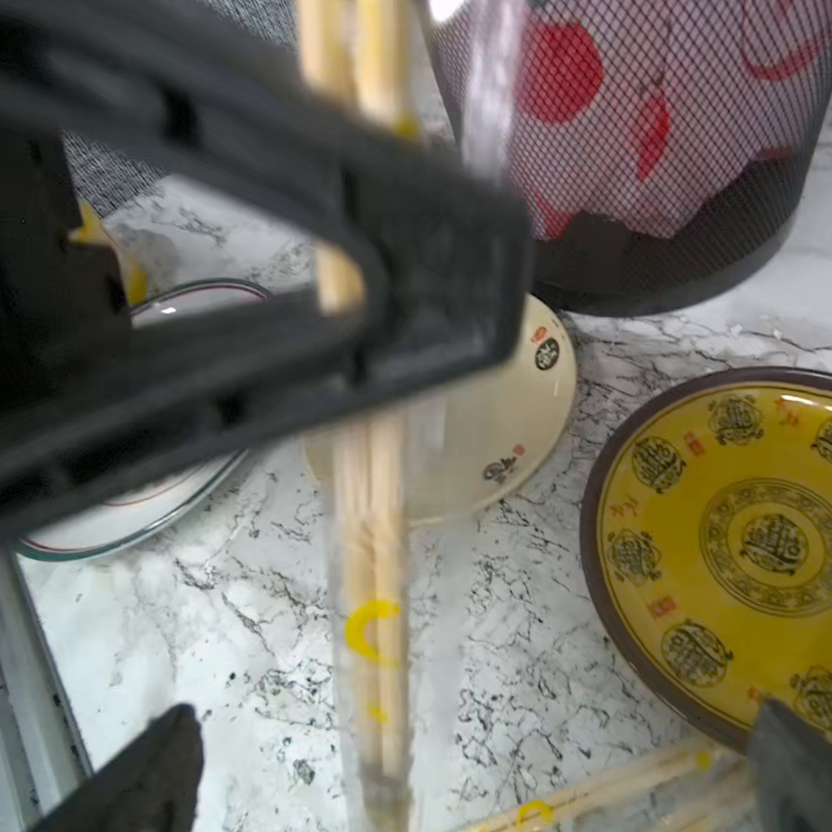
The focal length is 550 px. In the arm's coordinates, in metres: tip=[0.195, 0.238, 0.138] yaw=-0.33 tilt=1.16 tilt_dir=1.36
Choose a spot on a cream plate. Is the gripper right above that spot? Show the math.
Cream plate: at (499, 463)
Spot straight below the gripper: (572, 822)
Error right in the image ≈ -0.021 m
Error up in the image ≈ 0.139 m
Image right, in the arm's axes = (cos(yaw), sin(yaw)) = (cos(-0.33), sin(-0.33)) = (0.946, -0.324)
Image up, in the arm's axes = (-sin(yaw), cos(yaw)) = (0.324, 0.946)
Move = error right · image right + error up · image up = -0.021 · (0.946, -0.324) + 0.139 · (0.324, 0.946) = (0.025, 0.138) m
New position = tip + move = (0.195, 0.238) + (0.025, 0.138) = (0.220, 0.376) m
Distance to move = √(0.025² + 0.138²) = 0.140 m
Lined up (within 0.02 m)? 0.140 ≥ 0.02, so no
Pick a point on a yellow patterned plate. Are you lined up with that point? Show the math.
Yellow patterned plate: at (816, 562)
Spot straight below the gripper: (572, 822)
Error right in the image ≈ 0.103 m
Error up in the image ≈ 0.076 m
Image right, in the arm's axes = (cos(yaw), sin(yaw)) = (cos(-0.33), sin(-0.33)) = (0.946, -0.324)
Image up, in the arm's axes = (-sin(yaw), cos(yaw)) = (0.324, 0.946)
Move = error right · image right + error up · image up = 0.103 · (0.946, -0.324) + 0.076 · (0.324, 0.946) = (0.122, 0.039) m
New position = tip + move = (0.195, 0.238) + (0.122, 0.039) = (0.317, 0.277) m
Distance to move = √(0.122² + 0.039²) = 0.128 m
Lined up (within 0.02 m)? 0.128 ≥ 0.02, so no
